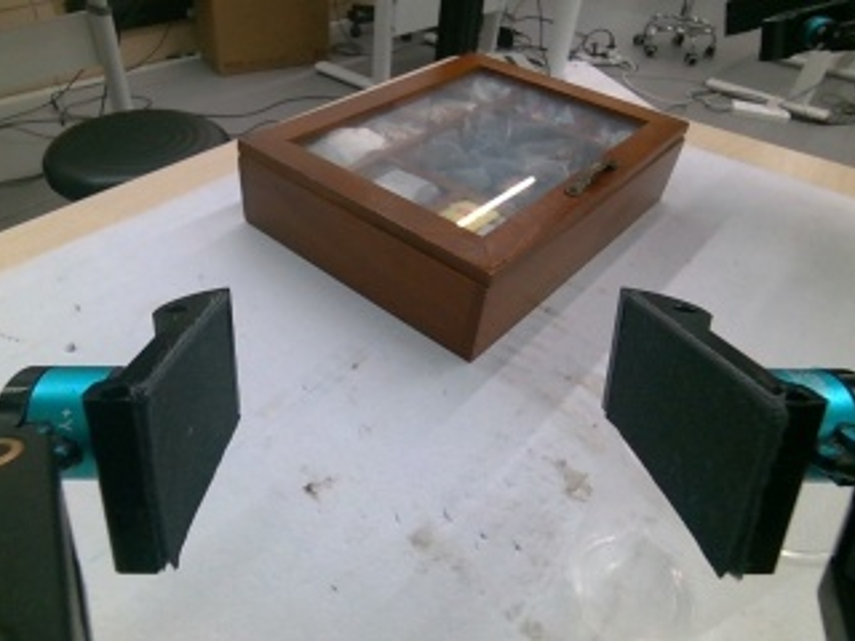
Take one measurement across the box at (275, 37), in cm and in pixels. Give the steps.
Actual span ≈ 56.1 cm
Edges: (199, 37), (327, 37)
Span in the image = 327 − 199 = 128 px
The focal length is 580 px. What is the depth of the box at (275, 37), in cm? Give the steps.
Depth = focal length × actual span ÷ span in the image = 580 × 56.1 ÷ 128 = 254.2 cm
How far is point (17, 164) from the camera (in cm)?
183.7
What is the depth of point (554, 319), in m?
0.339
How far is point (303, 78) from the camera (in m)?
2.507
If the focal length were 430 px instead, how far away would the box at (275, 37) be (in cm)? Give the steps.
Depth = focal length × actual span ÷ span in the image = 430 × 56.1 ÷ 128 = 188.5 cm
